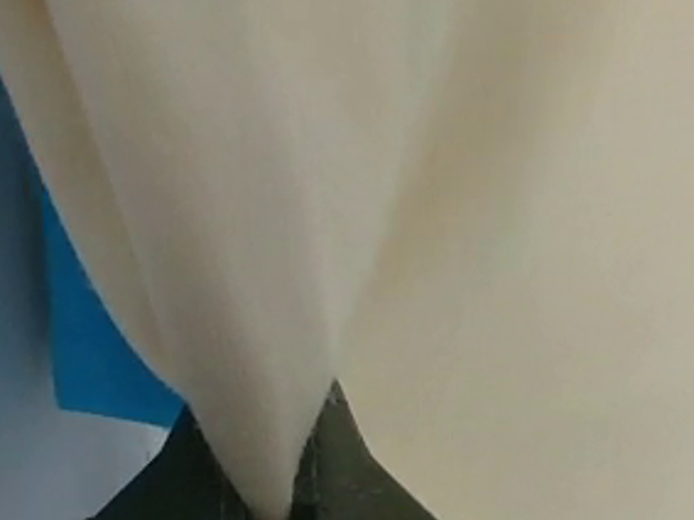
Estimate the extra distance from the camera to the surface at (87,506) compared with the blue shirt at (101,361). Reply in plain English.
My estimate is 7.3 centimetres.

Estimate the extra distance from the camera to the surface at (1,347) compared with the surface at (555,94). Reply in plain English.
My estimate is 6.1 centimetres.

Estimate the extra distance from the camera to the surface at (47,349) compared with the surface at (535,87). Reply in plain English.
My estimate is 9.5 centimetres.

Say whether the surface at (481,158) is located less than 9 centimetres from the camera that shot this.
nope

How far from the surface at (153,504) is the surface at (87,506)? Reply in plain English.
Close to 28.8 centimetres.

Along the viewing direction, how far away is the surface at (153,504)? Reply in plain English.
9.1 centimetres.

